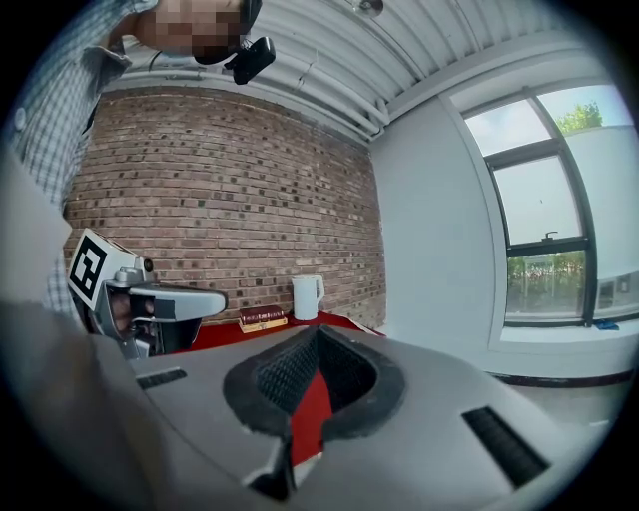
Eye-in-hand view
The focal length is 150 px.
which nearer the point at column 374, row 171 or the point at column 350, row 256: The point at column 350, row 256.
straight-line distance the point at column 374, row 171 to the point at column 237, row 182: 1.57 meters.
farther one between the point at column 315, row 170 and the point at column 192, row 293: The point at column 315, row 170.
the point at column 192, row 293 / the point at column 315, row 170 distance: 1.29 meters.
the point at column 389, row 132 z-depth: 1.43 meters.
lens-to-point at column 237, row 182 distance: 0.84 meters.
